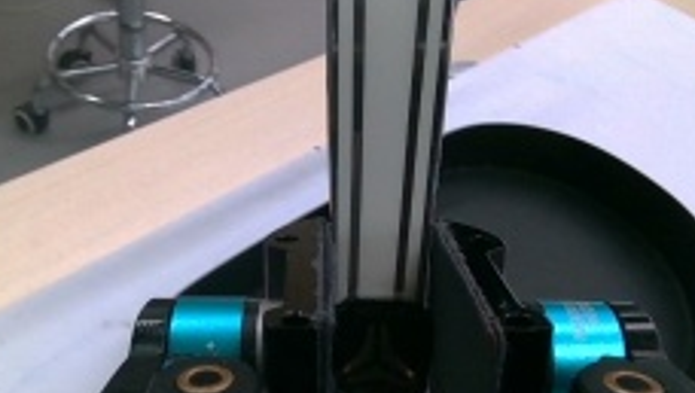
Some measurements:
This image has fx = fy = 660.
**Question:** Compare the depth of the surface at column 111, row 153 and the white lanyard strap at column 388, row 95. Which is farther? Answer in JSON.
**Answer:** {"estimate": "surface at column 111, row 153"}

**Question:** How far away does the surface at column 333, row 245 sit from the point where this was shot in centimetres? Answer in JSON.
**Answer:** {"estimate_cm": 9.2}

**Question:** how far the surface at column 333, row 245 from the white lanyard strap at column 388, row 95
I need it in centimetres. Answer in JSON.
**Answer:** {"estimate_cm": 2.2}

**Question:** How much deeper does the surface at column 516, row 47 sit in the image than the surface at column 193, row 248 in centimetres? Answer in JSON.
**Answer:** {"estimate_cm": 19.0}

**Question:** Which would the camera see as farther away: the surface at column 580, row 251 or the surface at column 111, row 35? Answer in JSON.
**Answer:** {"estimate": "surface at column 111, row 35"}

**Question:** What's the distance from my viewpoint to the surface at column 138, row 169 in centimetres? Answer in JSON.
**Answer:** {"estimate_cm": 34.0}

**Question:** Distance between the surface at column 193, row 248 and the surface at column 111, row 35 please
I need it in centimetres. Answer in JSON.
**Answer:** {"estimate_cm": 129.1}

